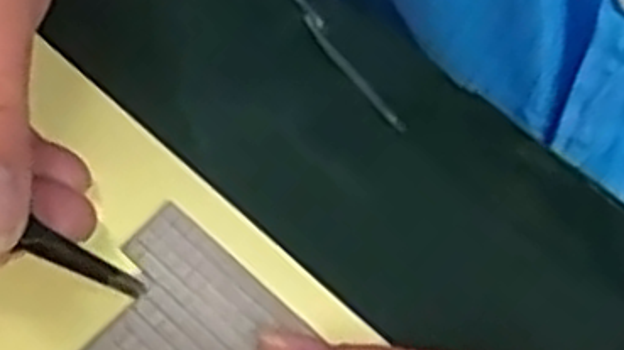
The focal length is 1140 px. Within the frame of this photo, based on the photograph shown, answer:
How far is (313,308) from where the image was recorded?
26.1cm

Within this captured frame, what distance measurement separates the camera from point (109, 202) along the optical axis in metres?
0.262

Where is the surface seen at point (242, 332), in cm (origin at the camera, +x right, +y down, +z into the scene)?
(-1.5, 3.5, 25.4)

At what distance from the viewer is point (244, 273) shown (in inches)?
10.27

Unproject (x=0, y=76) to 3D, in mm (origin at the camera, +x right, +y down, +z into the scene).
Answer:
(-59, -19, 212)

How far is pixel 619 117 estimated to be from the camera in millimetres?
300

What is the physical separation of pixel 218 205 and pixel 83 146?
0.035 metres

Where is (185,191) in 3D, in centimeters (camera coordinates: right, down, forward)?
(-3.0, 0.4, 26.7)

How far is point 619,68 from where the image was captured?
0.287 m

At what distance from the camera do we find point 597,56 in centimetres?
28.5

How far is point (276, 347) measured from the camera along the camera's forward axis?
0.779 feet

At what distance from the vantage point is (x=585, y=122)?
30.0 cm

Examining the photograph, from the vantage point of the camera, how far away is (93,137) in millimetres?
266
